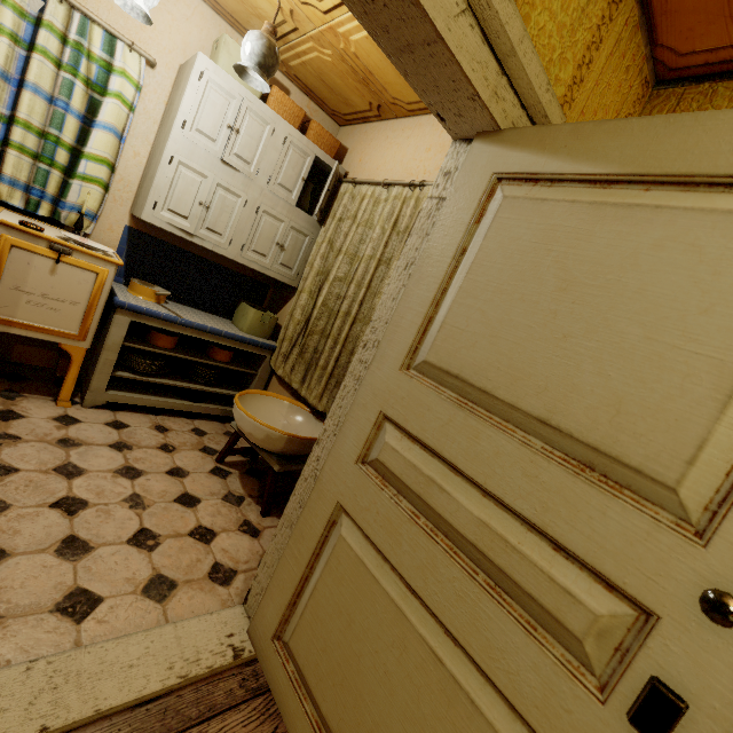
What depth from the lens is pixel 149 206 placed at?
2.47 m

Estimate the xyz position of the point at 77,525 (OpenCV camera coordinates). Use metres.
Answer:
(-1.32, 0.72, 1.67)

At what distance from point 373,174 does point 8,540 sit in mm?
3119

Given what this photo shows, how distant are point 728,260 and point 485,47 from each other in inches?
32.4

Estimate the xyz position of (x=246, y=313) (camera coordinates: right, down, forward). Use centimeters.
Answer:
(-105, -47, 323)

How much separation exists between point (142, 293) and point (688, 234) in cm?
309

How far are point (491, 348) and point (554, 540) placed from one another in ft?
1.61

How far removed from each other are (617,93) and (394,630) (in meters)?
2.19

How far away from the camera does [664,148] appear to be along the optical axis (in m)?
0.84

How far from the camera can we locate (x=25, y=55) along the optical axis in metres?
2.19

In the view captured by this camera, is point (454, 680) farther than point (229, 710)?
No

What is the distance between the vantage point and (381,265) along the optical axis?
8.40 feet

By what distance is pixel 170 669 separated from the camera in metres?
1.26

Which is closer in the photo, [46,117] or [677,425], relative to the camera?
[677,425]

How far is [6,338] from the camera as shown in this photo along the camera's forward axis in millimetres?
2648

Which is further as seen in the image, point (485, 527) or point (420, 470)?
point (420, 470)

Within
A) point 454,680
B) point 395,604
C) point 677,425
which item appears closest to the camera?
point 677,425

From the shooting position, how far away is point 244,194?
9.16 ft

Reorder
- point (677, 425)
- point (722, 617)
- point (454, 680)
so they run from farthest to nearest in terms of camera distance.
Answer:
point (454, 680), point (677, 425), point (722, 617)

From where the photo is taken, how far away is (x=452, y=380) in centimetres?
110

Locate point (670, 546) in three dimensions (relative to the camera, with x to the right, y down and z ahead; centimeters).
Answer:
(58, 34, 69)

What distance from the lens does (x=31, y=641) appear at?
1.19 m

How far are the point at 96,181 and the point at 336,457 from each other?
2.66 m
